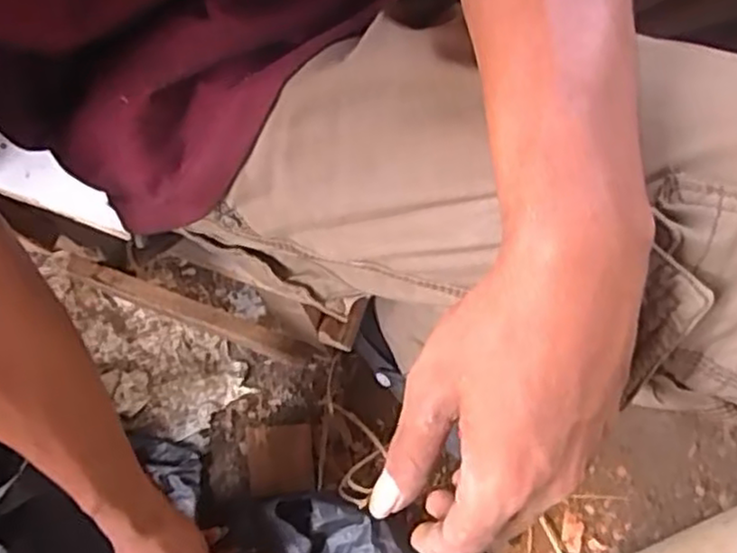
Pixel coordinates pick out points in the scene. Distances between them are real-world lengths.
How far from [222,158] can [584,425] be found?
0.656 ft

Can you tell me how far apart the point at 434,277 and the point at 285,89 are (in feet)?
0.37

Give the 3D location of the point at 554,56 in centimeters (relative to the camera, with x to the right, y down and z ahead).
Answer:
(6.6, -7.9, 25.0)

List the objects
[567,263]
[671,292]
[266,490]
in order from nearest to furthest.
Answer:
[567,263], [671,292], [266,490]

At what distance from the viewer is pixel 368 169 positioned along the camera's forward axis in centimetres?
31.3

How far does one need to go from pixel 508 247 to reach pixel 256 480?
1.562ft

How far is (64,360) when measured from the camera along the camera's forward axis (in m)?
0.43

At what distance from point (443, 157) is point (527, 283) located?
8.5 cm

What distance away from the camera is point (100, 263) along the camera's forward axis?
652 millimetres

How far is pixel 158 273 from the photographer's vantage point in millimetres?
710

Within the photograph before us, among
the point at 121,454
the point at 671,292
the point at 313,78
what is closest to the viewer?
the point at 671,292

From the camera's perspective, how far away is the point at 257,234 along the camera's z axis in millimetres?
369

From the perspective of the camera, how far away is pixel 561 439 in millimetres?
248

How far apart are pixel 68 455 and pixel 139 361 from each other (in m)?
0.24

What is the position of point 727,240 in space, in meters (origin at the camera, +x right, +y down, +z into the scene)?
(0.137, -0.014, 0.267)

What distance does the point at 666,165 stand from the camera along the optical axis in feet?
0.91

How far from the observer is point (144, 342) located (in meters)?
0.69

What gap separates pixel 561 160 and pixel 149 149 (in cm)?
19.2

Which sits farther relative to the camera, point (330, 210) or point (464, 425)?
point (330, 210)

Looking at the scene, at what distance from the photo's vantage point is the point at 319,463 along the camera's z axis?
651mm

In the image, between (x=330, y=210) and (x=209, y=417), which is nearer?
(x=330, y=210)

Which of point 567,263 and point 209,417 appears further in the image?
point 209,417

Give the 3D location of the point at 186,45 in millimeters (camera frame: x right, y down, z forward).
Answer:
(-80, -101, 307)
